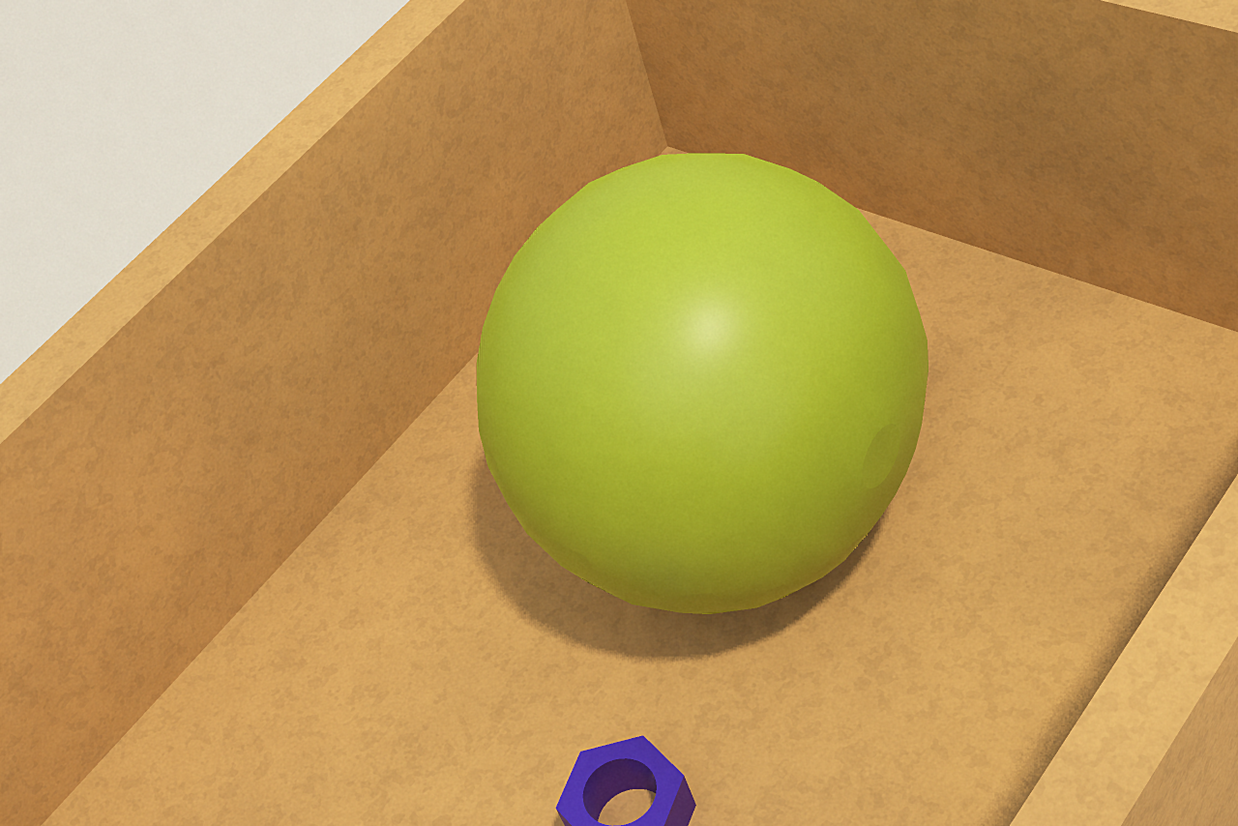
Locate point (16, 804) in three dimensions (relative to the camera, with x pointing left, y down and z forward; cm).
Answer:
(10.9, 7.1, 34.8)

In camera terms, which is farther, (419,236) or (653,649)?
(419,236)

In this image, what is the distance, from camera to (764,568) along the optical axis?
310 millimetres

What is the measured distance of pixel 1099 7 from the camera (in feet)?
1.072

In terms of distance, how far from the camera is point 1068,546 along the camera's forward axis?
342mm

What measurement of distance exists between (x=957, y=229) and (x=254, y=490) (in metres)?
0.152

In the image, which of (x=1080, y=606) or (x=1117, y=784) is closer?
(x=1117, y=784)

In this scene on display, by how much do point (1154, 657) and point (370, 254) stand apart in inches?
7.33

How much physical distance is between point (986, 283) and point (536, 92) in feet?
0.328

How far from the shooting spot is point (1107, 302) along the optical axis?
1.237ft

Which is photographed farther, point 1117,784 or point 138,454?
point 138,454

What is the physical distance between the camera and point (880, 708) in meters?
0.329

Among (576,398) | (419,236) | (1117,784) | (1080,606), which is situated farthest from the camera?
(419,236)

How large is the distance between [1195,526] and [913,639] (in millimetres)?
54

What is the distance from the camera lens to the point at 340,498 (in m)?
0.391

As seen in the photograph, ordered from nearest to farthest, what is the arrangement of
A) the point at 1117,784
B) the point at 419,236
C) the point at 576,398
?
the point at 1117,784
the point at 576,398
the point at 419,236

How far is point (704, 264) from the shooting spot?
0.298m

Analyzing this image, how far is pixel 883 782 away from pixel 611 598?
0.065 m

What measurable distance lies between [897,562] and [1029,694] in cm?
3.7

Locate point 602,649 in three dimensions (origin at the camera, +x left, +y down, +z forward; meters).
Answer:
(0.003, 0.043, 0.351)

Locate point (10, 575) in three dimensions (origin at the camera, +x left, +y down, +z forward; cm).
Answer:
(10.4, 2.8, 32.9)

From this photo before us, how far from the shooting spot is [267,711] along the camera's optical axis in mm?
360

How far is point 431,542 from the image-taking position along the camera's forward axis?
14.87 inches
